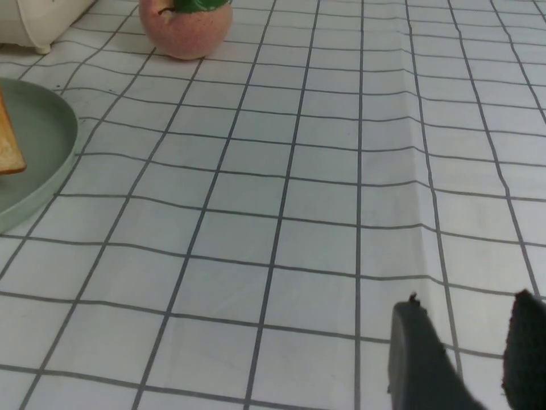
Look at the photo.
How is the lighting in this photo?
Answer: The lighting is soft and somewhat dim, with no harsh glare.
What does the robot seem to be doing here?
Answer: Reaching over a table to handle items
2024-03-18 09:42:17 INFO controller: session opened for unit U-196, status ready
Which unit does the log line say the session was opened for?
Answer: The session was opened for unit U-196.
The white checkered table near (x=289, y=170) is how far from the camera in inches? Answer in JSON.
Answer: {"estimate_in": 13.5}
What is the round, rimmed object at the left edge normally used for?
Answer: Holding or serving food
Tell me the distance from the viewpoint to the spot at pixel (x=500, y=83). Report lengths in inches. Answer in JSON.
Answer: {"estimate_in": 17.2}
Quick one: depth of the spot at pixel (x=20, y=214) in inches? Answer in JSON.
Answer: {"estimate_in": 11.7}
